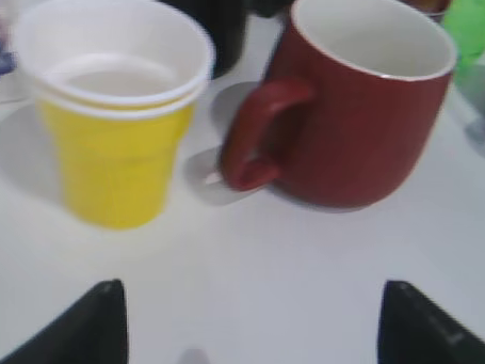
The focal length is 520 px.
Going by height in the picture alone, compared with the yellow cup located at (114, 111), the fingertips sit lower.
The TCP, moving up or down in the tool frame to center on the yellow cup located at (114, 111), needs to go 33 mm up.
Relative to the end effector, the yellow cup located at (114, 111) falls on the left.
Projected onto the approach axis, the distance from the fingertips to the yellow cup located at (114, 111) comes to 75 mm.
